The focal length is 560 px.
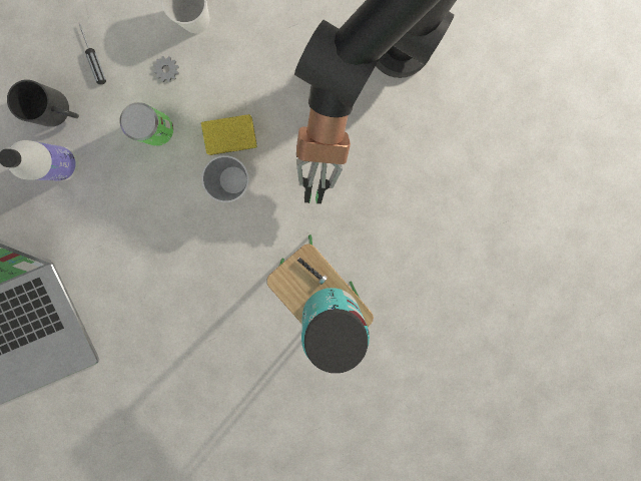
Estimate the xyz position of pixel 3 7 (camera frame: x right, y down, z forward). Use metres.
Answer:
(-0.597, -0.440, 1.080)

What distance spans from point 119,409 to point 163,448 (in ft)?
0.40

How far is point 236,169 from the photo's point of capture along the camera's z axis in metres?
1.11

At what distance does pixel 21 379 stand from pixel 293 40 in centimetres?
85.7

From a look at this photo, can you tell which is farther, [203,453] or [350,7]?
[203,453]

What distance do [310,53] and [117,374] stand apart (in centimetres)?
74.6

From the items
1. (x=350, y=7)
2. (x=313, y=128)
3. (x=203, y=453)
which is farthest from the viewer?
(x=203, y=453)

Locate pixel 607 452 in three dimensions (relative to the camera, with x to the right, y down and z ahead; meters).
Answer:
(0.616, 0.454, 1.191)

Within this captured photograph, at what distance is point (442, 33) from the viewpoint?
3.004 ft

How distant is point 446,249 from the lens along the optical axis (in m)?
1.14

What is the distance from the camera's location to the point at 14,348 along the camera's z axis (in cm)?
112.6

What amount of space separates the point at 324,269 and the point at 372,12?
1.206 ft

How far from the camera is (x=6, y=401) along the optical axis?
44.75 inches

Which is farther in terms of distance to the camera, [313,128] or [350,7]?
[350,7]

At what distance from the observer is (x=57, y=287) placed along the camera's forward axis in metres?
1.12

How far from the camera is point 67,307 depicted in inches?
44.18

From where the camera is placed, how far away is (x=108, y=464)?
3.824 feet
